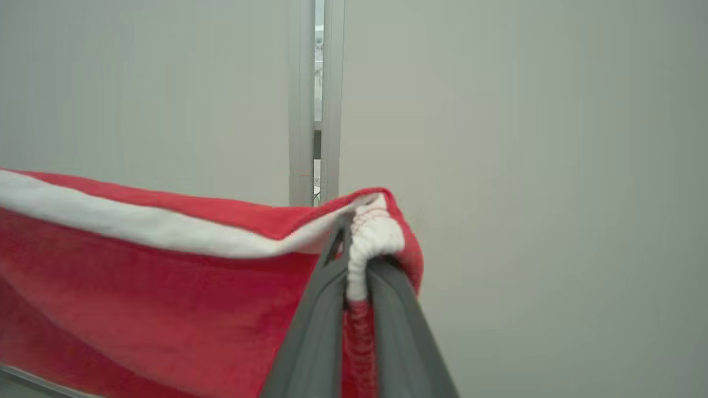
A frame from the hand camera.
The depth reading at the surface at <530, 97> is 39.5 centimetres.
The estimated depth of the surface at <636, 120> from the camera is 37.7 centimetres.
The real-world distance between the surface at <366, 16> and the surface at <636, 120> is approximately 38.8 centimetres.
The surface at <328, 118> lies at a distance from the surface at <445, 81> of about 17.6 centimetres.
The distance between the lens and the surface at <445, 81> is 41.1 centimetres.
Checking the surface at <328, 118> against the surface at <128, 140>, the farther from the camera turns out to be the surface at <128, 140>.
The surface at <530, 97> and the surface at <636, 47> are 13.8 centimetres apart.
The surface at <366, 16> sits 41.5 centimetres from the camera.
